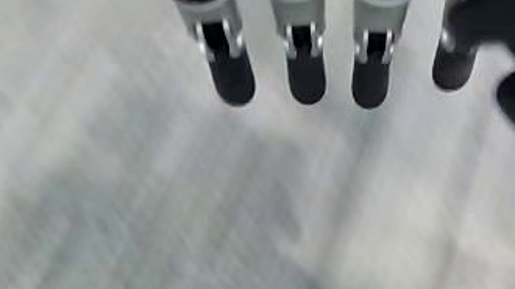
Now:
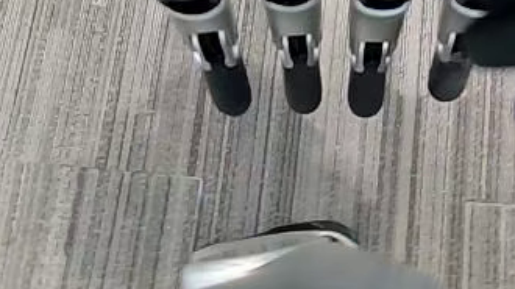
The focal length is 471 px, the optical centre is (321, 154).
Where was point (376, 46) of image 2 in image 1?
on the gripper
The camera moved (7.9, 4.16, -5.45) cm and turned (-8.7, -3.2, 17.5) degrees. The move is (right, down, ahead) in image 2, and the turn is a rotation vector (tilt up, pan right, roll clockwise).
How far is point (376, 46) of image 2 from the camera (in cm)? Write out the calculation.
Match in image 1: it moves with the camera, so can't triangulate
Depth by eye: about 14.5 cm
